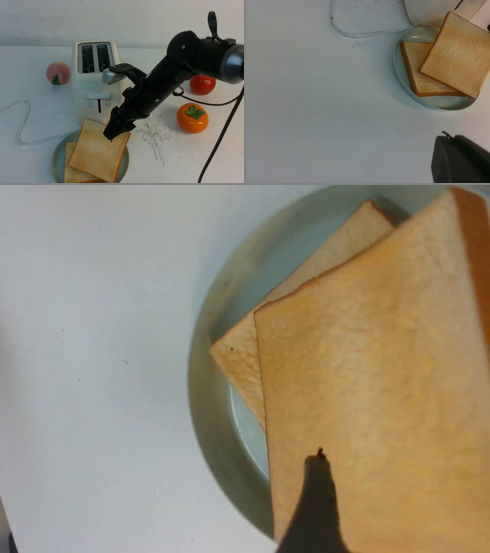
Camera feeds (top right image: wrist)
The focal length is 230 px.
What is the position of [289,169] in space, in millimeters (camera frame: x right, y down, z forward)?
(-103, 102, 297)

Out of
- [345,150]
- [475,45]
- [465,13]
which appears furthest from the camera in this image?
[465,13]

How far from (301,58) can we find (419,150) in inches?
9.71

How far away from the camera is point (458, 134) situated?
41.4 cm

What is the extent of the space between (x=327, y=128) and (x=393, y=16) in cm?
29.8

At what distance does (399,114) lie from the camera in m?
0.392

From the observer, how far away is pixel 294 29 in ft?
1.322

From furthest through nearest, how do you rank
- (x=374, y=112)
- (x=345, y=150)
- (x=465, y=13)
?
(x=465, y=13)
(x=374, y=112)
(x=345, y=150)

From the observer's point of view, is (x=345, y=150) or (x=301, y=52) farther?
(x=301, y=52)

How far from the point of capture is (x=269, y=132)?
1.017ft

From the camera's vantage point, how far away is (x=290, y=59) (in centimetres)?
37.3

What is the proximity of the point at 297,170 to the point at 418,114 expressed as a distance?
219 mm

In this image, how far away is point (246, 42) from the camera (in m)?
0.361

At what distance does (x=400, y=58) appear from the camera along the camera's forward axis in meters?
0.446

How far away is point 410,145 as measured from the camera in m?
0.372

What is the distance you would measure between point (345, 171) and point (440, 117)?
0.650 feet

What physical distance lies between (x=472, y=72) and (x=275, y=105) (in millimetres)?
343

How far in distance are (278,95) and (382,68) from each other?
0.188 metres

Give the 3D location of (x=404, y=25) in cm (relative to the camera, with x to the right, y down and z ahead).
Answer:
(7.8, -14.3, 50.0)

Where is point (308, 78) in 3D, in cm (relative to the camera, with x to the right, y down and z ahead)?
(-9.5, -2.0, 36.7)

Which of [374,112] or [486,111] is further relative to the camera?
[486,111]

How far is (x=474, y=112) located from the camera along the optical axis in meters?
0.450
